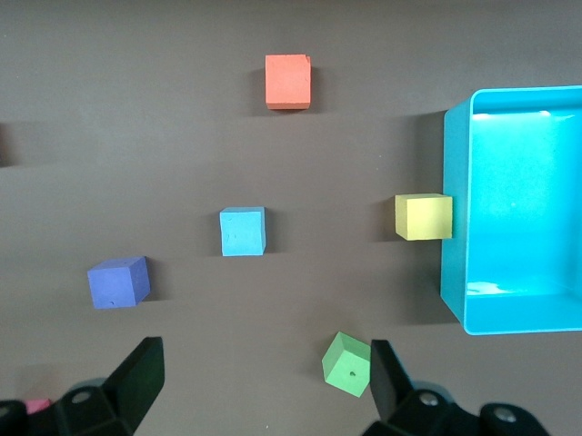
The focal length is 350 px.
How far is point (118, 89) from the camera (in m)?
0.516
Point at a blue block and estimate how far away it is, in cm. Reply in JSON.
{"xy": [118, 281], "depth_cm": 50.3}
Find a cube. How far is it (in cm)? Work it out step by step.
Position in the image: (423, 213)
Endpoints: (396, 217), (451, 215)
Span in pixels = sqrt((451 - 396)**2 + (217 - 215)**2) = 55 px
Physical span ~ 7.6 cm
Distance = focal length * physical span / span in pixels = 350 * 7.6 / 55 = 48.4 cm
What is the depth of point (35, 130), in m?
0.526
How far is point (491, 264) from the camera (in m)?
0.557
